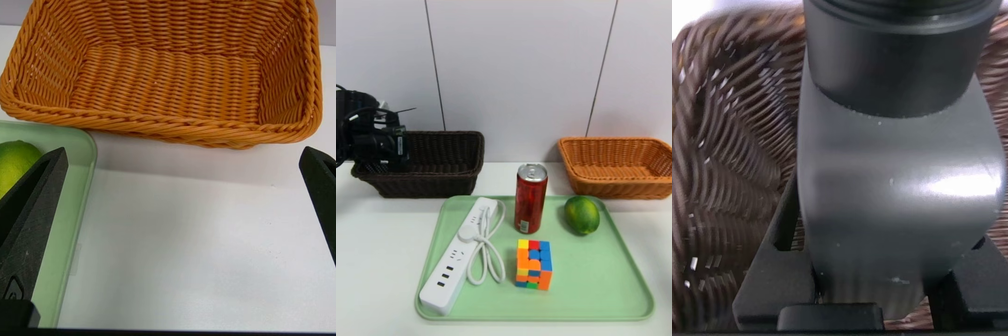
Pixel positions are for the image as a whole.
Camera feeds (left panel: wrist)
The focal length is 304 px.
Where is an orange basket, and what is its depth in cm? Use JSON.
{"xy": [163, 79], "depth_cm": 37.4}
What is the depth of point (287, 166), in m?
0.333
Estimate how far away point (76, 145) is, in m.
0.353
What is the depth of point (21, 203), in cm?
9.0
